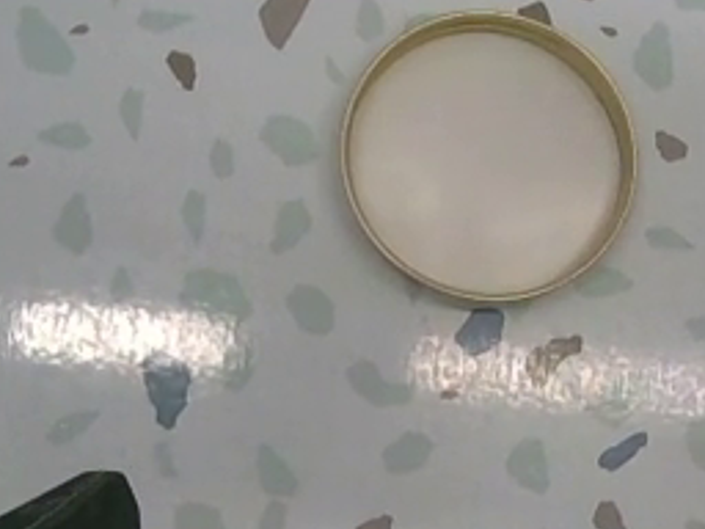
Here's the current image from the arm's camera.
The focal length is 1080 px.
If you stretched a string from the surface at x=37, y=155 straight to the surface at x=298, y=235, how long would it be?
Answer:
About 7.6 cm, straight-line.
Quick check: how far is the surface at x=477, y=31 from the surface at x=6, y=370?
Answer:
About 16.5 cm apart.
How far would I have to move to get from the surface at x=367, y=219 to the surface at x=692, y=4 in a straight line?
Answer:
That's roughly 12.4 cm.
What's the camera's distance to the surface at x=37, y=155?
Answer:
Maybe 31.7 cm.
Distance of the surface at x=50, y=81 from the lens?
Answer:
Maybe 32.1 cm.
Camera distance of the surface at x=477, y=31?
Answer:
Maybe 32.3 cm.
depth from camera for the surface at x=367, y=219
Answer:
That's 31.2 cm.
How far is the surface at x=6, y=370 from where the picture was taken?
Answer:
That's 30.5 cm.
